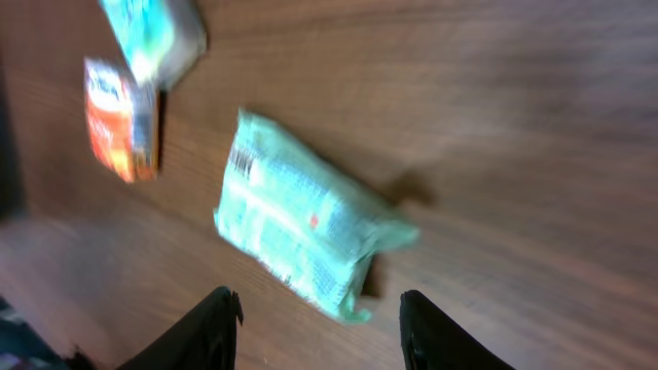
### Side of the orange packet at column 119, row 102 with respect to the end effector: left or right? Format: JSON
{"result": "left"}

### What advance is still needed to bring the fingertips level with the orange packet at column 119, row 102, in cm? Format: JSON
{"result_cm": 15.6}

